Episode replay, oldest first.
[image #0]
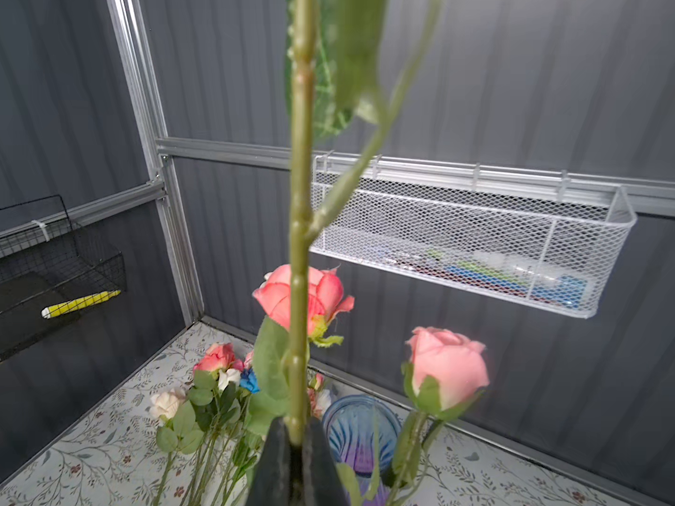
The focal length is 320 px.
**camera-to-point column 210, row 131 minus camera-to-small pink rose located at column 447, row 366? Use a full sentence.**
Relative to the small pink rose located at column 447, row 366, point column 210, row 131 is further back by 42.0 cm.

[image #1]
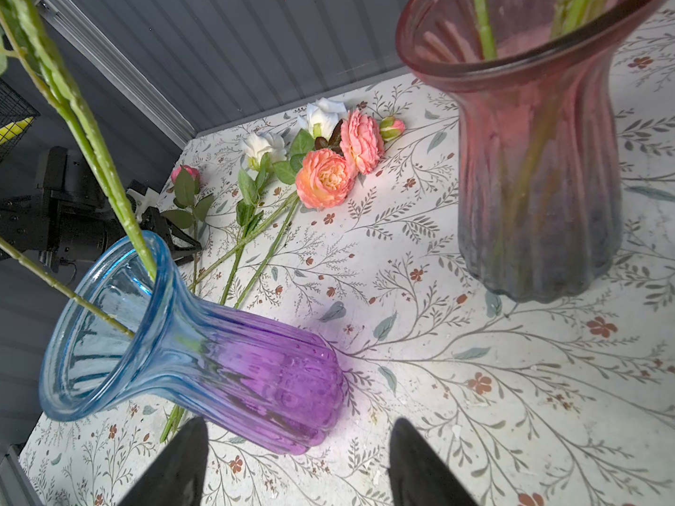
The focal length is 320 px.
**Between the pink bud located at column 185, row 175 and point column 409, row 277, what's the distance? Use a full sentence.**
In the real scene, the pink bud located at column 185, row 175 and point column 409, row 277 are separated by 45.7 cm, point to point.

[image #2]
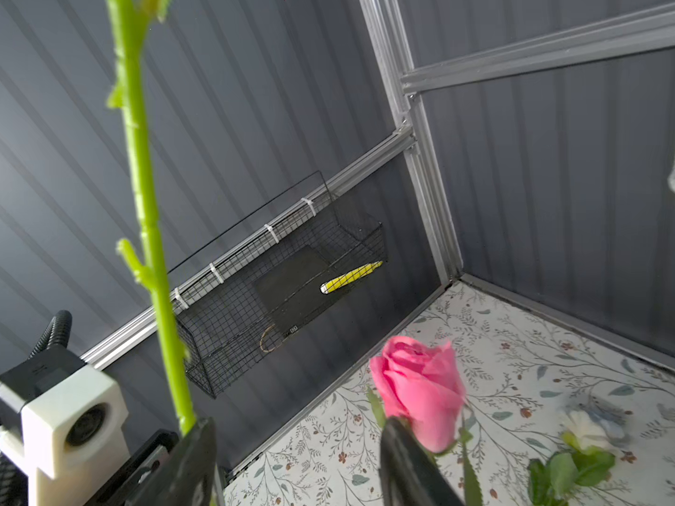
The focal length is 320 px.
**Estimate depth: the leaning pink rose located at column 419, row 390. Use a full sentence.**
The estimated depth of the leaning pink rose located at column 419, row 390 from the camera is 17.5 cm.

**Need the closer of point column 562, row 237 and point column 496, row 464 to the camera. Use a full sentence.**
In this photo, of point column 562, row 237 and point column 496, row 464, the one closer to the camera is point column 496, row 464.

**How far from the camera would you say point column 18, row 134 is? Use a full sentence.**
The camera's distance to point column 18, row 134 comes out to 37.9 cm.

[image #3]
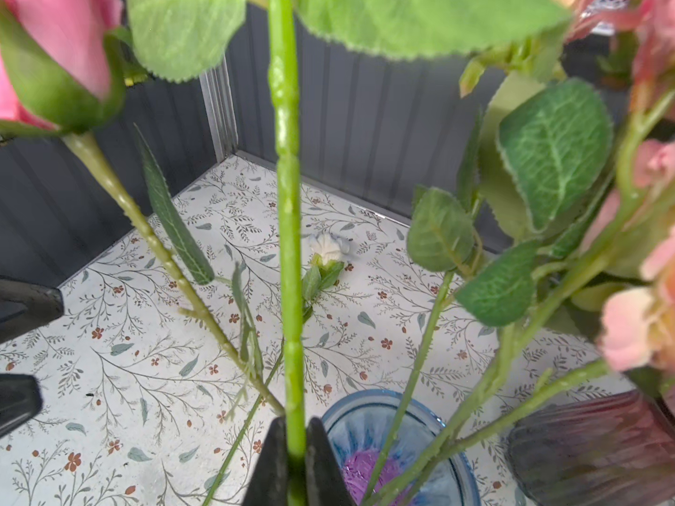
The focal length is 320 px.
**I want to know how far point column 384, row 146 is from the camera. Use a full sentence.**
From where the picture was taken, point column 384, row 146 is about 61.5 cm away.

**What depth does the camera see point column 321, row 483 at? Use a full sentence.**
The distance from the camera to point column 321, row 483 is 6.7 cm.

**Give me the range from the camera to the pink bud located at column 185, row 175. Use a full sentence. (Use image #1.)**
The distance between the lens and the pink bud located at column 185, row 175 is 56.8 cm.

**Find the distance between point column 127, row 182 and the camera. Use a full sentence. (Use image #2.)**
Seen from the camera, point column 127, row 182 lies at a depth of 46.0 cm.

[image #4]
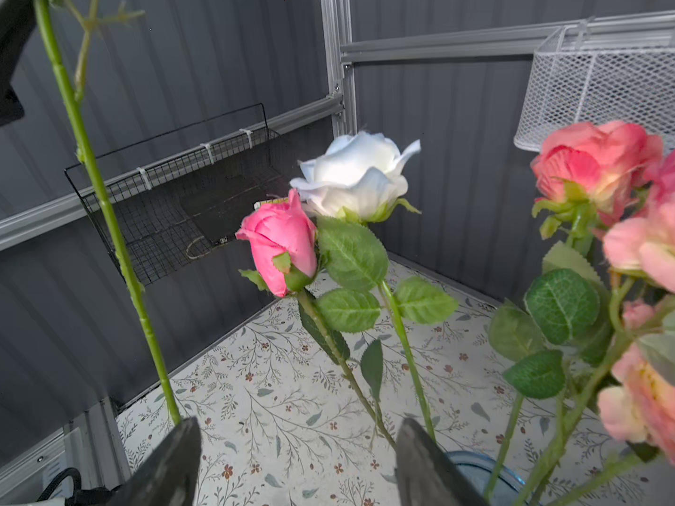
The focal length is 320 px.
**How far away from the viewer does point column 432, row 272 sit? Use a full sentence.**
Relative to the camera, point column 432, row 272 sits at a depth of 83.6 cm.

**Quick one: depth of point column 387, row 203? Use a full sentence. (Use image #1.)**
The photo places point column 387, row 203 at a depth of 39.4 cm.

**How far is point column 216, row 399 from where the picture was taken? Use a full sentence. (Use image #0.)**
The distance from the camera to point column 216, row 399 is 61.9 cm.

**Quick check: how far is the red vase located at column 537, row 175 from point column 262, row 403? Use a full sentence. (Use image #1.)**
The real-world distance between the red vase located at column 537, row 175 and point column 262, row 403 is approximately 21.3 cm.

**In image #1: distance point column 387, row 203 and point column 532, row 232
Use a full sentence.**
The distance from point column 387, row 203 to point column 532, row 232 is 20.1 cm.

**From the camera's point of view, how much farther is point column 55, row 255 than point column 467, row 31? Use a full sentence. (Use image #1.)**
Measured from the camera, point column 55, row 255 sits behind point column 467, row 31 by 15.5 cm.

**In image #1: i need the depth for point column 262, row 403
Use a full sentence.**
The photo places point column 262, row 403 at a depth of 22.2 cm.

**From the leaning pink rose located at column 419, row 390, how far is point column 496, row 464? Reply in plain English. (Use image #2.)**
Straight-line distance, the leaning pink rose located at column 419, row 390 to point column 496, row 464: 46.3 cm.

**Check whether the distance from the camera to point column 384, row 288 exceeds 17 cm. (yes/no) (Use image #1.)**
Yes

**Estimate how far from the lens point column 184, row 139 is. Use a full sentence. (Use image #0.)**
Seen from the camera, point column 184, row 139 lies at a depth of 67.2 cm.

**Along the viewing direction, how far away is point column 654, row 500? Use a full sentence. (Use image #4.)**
The estimated depth of point column 654, row 500 from the camera is 44.9 cm.

